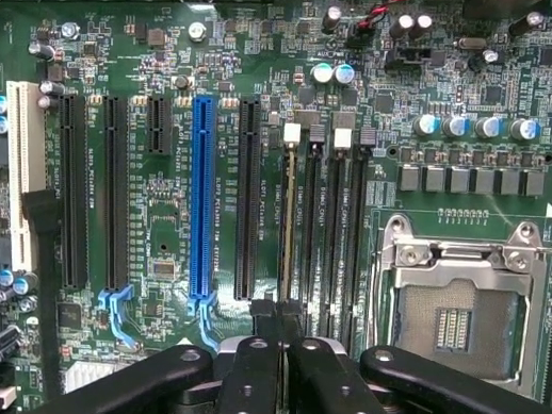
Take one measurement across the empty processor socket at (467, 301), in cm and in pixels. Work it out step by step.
Real size ≈ 7.1 cm
Endpoints: (380, 292), (543, 310)
Apparent size = √((543 - 380)² + (310 - 292)²) = 164 px
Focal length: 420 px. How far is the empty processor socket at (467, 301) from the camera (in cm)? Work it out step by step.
Depth = focal length · real size / apparent size = 420 · 7.1 / 164 = 18.2 cm
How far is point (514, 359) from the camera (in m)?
0.19
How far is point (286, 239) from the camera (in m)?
0.19
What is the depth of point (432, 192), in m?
0.18
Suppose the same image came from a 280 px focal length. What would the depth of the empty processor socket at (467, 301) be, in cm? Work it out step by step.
Depth = focal length · real size / apparent size = 280 · 7.1 / 164 = 12.1 cm
